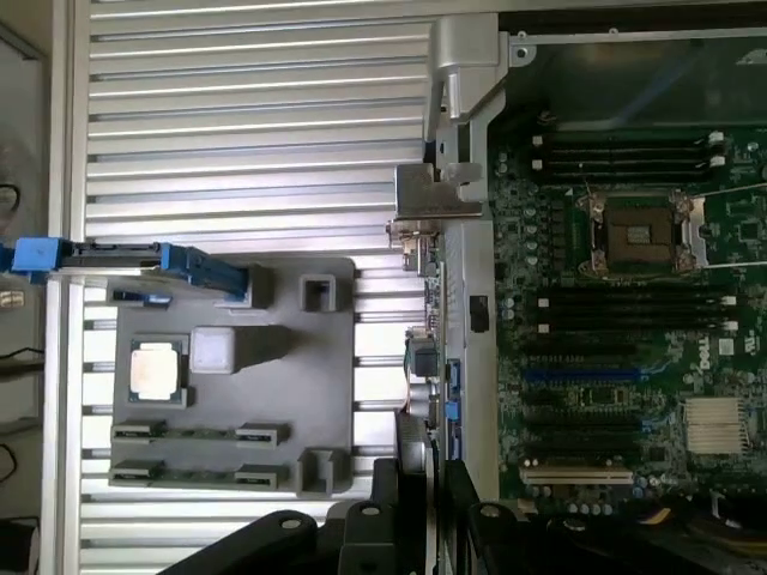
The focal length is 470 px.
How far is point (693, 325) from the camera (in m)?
0.388
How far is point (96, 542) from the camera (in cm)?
42.8
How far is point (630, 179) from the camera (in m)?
0.400
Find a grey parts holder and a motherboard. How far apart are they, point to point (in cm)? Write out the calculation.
Grey parts holder: at (261, 419), depth ≈ 41.4 cm
Motherboard: at (632, 232), depth ≈ 39.7 cm
Gap in the image plane ≈ 35.6 cm
Depth gap = 41.4 − 39.7 = 1.7 cm
Straight-line distance = √(gap in the image plane² + depth gap²) = √(35.6² + 1.7²) = 35.6 cm
